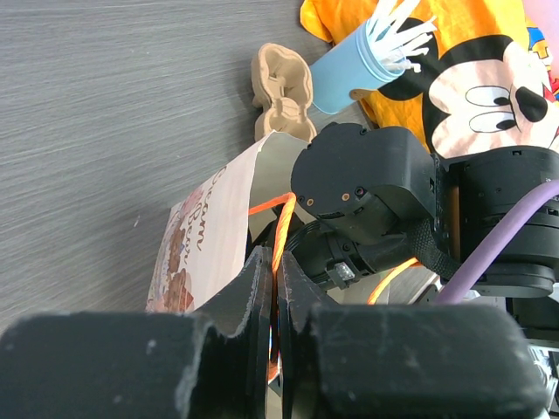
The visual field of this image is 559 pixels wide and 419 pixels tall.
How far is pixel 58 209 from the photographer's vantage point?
38.6 centimetres

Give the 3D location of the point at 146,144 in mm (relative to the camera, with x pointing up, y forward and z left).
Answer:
(90, 459, 180)

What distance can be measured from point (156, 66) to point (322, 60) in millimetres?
301

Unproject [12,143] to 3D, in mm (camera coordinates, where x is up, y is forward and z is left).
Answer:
(74, 372, 294)

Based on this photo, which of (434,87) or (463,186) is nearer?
(463,186)

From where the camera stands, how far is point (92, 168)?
1.358 ft

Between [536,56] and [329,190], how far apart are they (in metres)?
0.635

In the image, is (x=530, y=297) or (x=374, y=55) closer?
(x=530, y=297)

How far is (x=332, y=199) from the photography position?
177mm

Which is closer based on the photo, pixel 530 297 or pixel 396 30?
pixel 530 297

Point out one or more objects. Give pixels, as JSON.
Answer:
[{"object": "orange handle", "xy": [279, 232]}]

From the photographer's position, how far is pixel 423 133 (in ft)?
2.227

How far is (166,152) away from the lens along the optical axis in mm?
474

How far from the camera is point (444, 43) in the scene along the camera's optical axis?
2.002ft

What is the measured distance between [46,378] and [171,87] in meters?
0.525

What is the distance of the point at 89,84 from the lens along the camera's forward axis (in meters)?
0.431

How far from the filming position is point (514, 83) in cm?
57.5

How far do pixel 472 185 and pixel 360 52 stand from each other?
16.84 inches
